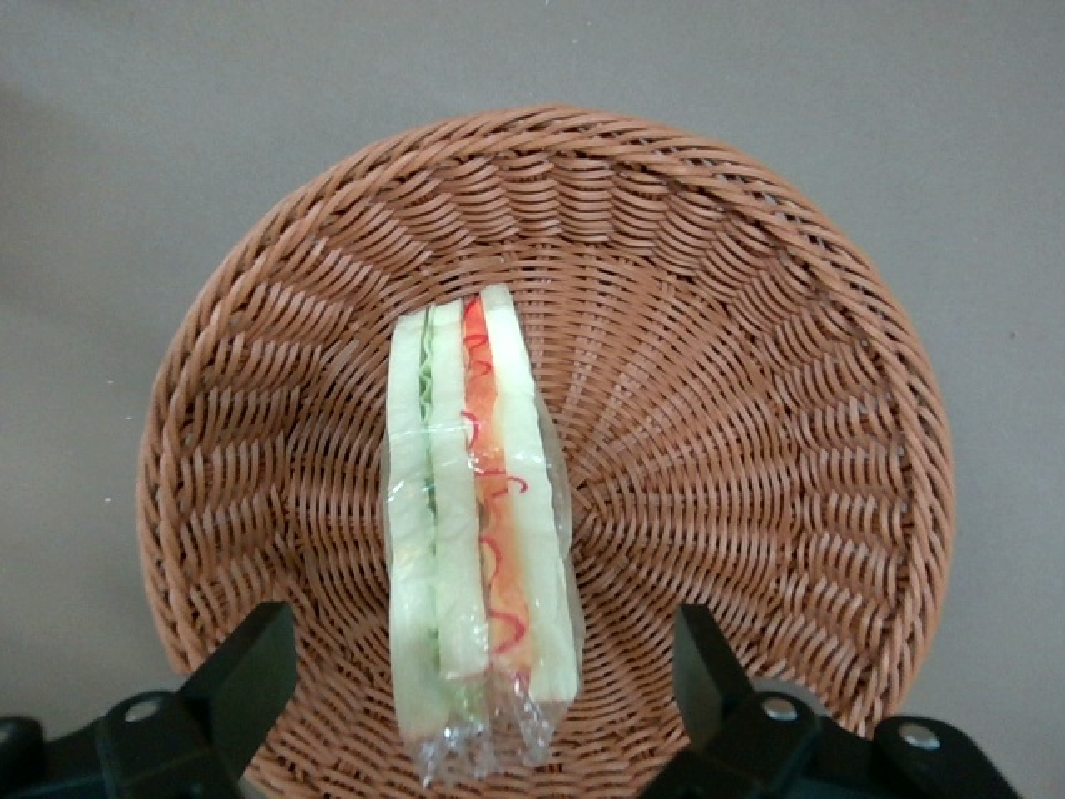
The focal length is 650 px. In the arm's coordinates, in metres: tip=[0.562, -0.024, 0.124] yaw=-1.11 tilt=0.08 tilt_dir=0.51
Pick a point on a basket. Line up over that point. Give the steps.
Basket: pixel (782, 433)
Going straight down, the gripper lands at: (490, 609)
Error right in the picture ≈ 0.115 m
Error up in the picture ≈ 0.032 m
Picture right, in the arm's axes = (cos(yaw), sin(yaw)) = (cos(-1.11), sin(-1.11)) = (0.445, -0.896)
Picture up, in the arm's axes = (-sin(yaw), cos(yaw)) = (0.896, 0.445)
Move = error right · picture right + error up · picture up = 0.115 · (0.445, -0.896) + 0.032 · (0.896, 0.445) = (0.080, -0.089) m
Goal = tip + move = (0.562, -0.024) + (0.080, -0.089) = (0.642, -0.113) m
Length of the move = √(0.080² + (-0.089)²) = 0.120 m
Already lined up (within 0.02 m)? 0.120 ≥ 0.02, so no
